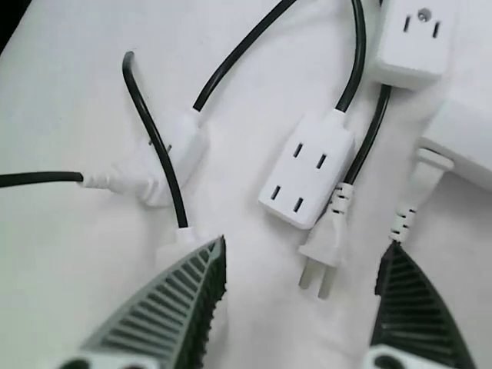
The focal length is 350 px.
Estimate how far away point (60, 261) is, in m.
0.20
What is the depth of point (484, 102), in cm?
13.4
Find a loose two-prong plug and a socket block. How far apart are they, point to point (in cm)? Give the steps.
Loose two-prong plug: pixel (323, 254), depth ~ 15.2 cm
Socket block: pixel (307, 173), depth ~ 15.3 cm
Gap across the image ~ 3.6 cm
Depth gap = 15.3 - 15.2 = 0.1 cm
Total distance = sqrt(gap across the image**2 + depth gap**2) = sqrt(3.6**2 + 0.1**2) = 3.6 cm
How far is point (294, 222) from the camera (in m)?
0.15
